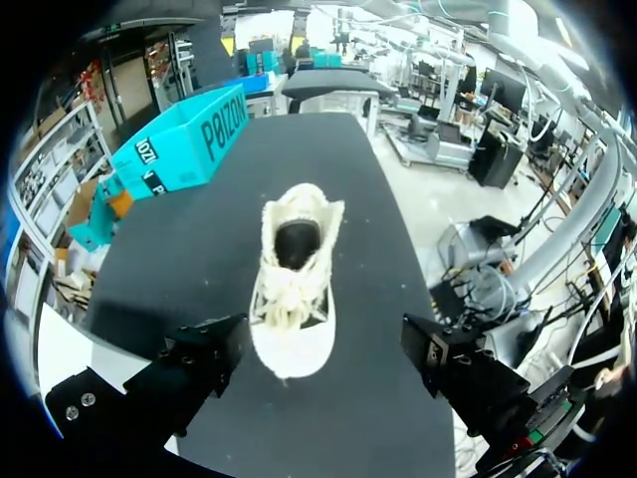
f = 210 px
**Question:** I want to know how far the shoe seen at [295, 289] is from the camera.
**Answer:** 18.5 centimeters.

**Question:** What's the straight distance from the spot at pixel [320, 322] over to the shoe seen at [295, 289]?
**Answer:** 4.6 centimeters.

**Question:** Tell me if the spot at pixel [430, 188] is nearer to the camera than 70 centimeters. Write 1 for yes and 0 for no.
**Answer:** 0

